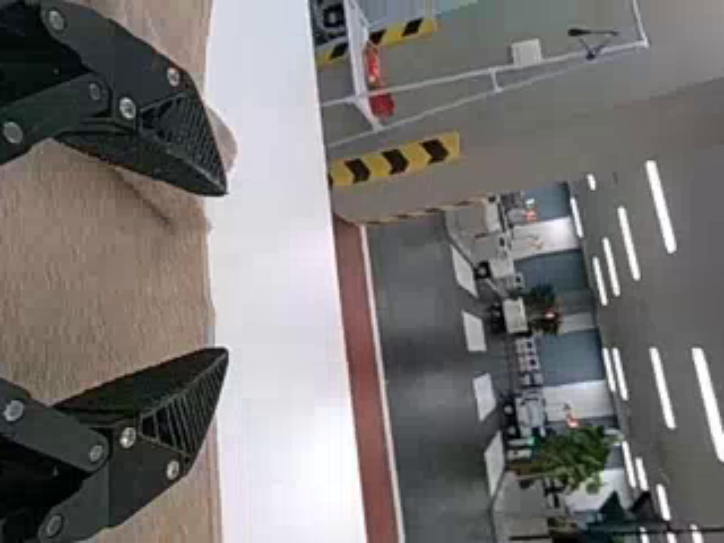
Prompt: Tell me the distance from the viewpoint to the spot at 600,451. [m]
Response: Maybe 8.48 meters.

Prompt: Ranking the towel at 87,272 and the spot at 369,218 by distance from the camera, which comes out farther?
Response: The farther one is the spot at 369,218.

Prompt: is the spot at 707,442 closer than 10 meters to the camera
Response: yes

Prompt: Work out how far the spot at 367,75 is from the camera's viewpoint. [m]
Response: It's 2.11 meters away.

